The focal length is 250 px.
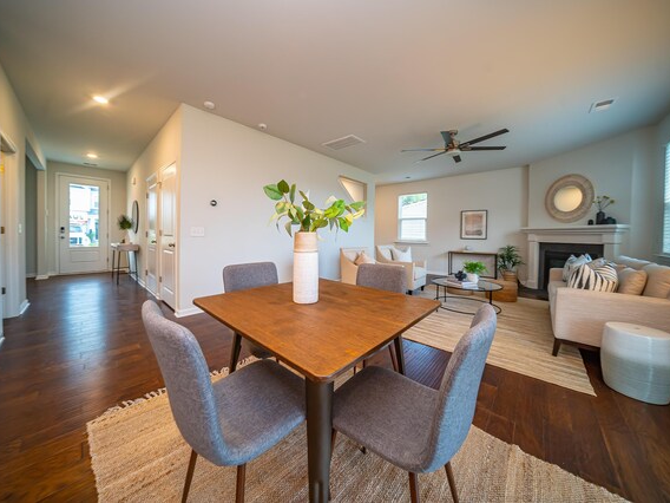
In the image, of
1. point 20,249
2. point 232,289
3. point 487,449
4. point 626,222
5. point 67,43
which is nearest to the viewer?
point 487,449

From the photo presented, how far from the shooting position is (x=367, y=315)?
3.80 ft

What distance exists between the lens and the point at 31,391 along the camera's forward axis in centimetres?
160

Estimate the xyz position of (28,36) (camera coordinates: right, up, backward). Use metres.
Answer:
(-2.55, 1.79, -2.01)

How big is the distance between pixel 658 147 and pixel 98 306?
8.20 meters

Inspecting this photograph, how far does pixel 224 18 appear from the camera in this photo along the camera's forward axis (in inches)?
71.6

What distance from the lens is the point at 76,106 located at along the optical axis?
10.3ft

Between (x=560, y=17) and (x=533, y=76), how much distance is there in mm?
738

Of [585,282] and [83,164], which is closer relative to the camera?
[585,282]

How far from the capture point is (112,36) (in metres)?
1.97

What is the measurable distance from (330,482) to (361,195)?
5.61 meters

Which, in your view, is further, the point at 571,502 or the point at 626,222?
the point at 626,222

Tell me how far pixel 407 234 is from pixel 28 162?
866 cm

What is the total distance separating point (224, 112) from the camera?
319 cm

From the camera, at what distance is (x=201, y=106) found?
9.98 ft

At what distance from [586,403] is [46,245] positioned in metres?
8.93

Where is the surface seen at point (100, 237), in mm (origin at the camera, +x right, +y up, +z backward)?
(-5855, 342, -6096)

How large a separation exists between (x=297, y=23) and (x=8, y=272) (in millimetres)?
4163

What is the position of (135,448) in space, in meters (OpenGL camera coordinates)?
(-1.00, -0.97, -1.22)

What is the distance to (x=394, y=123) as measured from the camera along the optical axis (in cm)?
352

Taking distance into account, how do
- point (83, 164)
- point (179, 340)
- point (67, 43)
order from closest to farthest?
point (179, 340) → point (67, 43) → point (83, 164)

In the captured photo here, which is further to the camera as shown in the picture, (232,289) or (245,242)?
(245,242)

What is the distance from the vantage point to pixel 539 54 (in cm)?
224
